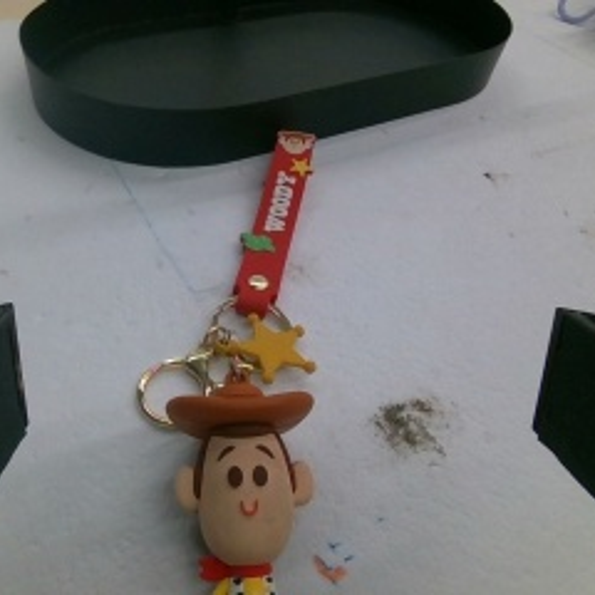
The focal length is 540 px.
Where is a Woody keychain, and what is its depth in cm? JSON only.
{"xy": [246, 487], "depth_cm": 13.3}
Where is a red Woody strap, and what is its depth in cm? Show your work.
Pixel: (266, 241)
Endpoints: (256, 219), (294, 229)
Span in the image = sqrt((294 - 256)^2 + (229 - 219)^2) = 39 px
True span: about 1.7 cm
Depth = focal length * true span / span in the image = 540 * 1.7 / 39 = 23.5 cm
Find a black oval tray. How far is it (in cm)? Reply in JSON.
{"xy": [172, 80], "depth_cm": 30.7}
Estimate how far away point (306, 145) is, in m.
0.249
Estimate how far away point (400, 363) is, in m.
0.193
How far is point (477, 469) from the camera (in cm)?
16.8
